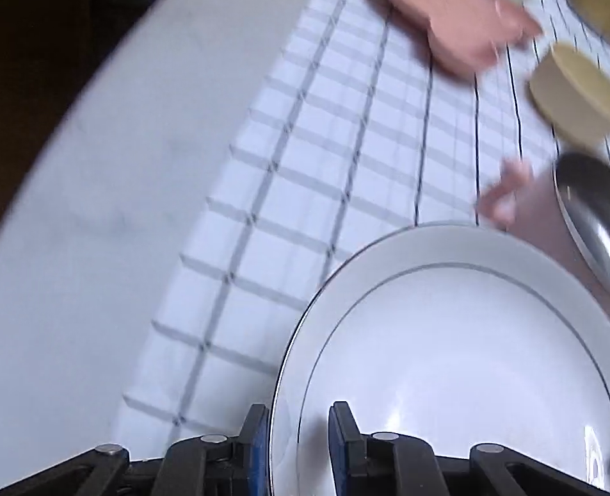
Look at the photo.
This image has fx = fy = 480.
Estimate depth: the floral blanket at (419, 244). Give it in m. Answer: no floral blanket visible
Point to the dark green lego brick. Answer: dark green lego brick not found
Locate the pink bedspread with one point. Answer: not in frame
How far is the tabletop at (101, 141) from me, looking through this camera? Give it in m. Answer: 0.259 meters
